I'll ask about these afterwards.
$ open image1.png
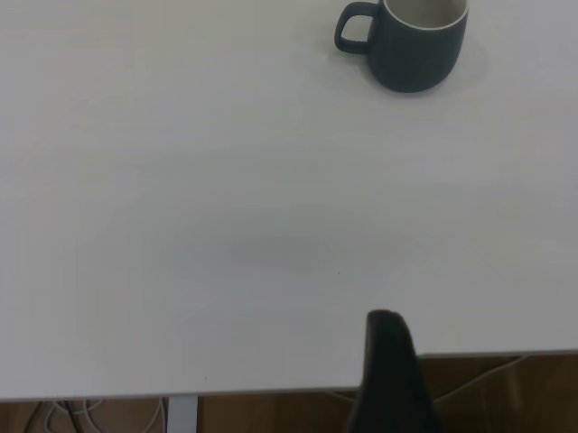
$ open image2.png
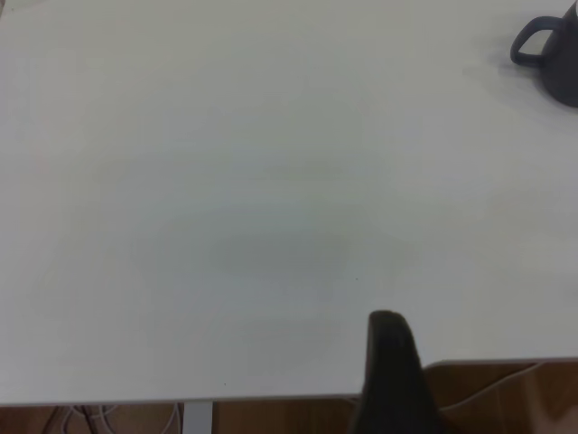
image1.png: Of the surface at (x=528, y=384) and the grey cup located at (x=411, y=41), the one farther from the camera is the surface at (x=528, y=384).
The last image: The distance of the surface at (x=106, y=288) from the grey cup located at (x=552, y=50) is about 0.48 m.
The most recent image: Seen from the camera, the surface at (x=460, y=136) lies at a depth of 0.56 m.
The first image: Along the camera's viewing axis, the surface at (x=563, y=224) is 0.52 m out.
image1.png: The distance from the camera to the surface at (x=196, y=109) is 0.57 m.
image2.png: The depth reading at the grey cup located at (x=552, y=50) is 0.55 m.
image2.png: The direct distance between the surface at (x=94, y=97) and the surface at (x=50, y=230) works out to 0.16 m.
